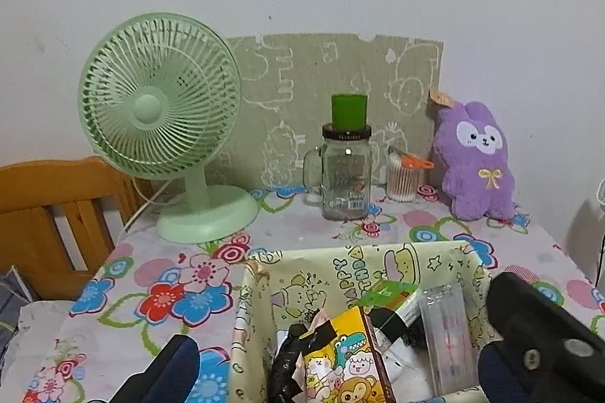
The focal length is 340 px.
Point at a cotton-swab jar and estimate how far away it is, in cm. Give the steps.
Pixel: (402, 180)
Opposite edges: (386, 171), (423, 184)
Span in pixels = sqrt((423 - 386)^2 + (184 - 171)^2) = 39 px
Physical span ≈ 6.9 cm
Depth = focal length * physical span / span in pixels = 340 * 6.9 / 39 = 60.2 cm
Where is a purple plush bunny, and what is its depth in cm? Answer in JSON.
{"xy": [478, 160], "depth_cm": 50.4}
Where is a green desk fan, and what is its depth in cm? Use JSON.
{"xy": [163, 122], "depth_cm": 32.9}
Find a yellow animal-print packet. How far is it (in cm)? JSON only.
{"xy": [344, 366], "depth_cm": 19.7}
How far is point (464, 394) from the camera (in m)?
0.161
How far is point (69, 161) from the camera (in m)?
0.521
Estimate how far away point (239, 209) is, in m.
0.514
